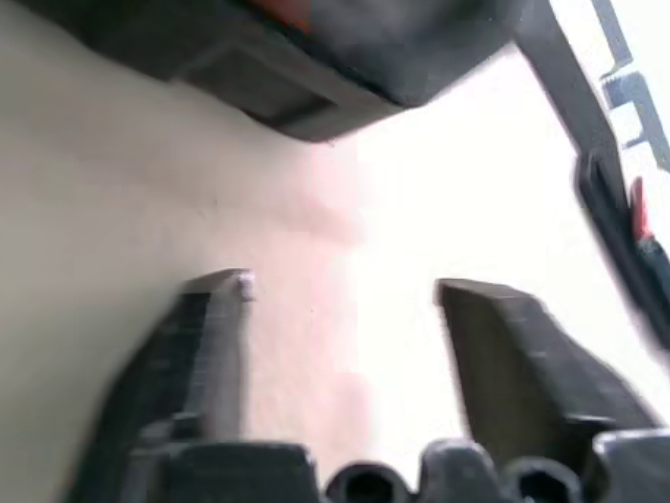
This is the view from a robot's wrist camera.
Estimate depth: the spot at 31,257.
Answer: 3.4 inches.
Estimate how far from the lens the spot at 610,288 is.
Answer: 15.3 inches.
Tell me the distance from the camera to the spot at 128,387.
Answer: 2.9 inches.
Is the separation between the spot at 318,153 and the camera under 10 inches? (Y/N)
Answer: Y.
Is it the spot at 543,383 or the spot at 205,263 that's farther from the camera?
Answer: The spot at 205,263.
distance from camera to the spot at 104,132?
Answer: 4.1 inches.
